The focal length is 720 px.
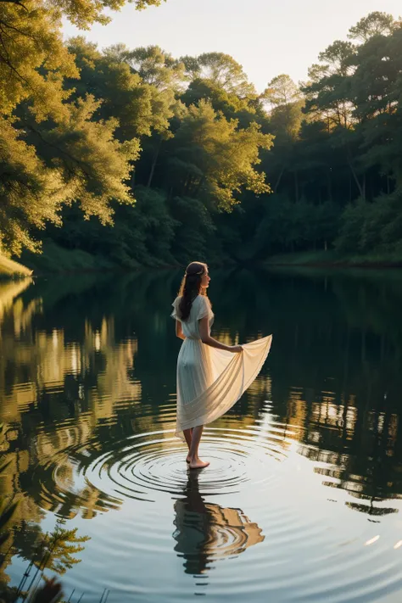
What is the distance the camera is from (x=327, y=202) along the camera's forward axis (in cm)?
6825

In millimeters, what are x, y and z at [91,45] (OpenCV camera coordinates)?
(-10345, -24125, 67438)

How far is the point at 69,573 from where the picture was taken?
459 cm

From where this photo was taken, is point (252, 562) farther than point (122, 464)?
No

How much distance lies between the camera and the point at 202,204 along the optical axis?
6175 centimetres

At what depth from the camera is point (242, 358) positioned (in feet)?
24.7

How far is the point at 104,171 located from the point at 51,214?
2.93 meters

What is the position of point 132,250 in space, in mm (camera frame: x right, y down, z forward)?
(-5379, -4009, 56406)

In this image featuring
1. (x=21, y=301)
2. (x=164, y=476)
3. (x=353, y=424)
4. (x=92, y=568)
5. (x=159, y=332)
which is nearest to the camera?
(x=92, y=568)

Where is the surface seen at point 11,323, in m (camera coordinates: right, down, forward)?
(-5.31, 0.62, 20.06)

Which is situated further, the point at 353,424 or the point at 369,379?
the point at 369,379

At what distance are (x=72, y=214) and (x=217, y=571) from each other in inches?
1975

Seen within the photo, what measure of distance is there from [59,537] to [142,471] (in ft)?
13.5

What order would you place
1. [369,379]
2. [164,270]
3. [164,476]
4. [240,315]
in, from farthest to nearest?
[164,270] > [240,315] > [369,379] > [164,476]

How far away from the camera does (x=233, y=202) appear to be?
212ft

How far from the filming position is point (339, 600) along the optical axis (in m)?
4.27

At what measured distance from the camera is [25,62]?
1744cm

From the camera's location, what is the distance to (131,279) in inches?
1753

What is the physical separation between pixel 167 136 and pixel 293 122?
80.5ft

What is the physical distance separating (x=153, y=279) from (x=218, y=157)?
2006cm

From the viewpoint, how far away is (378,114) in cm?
5616

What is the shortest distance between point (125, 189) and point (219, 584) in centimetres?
2757

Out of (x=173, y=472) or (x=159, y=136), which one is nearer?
(x=173, y=472)
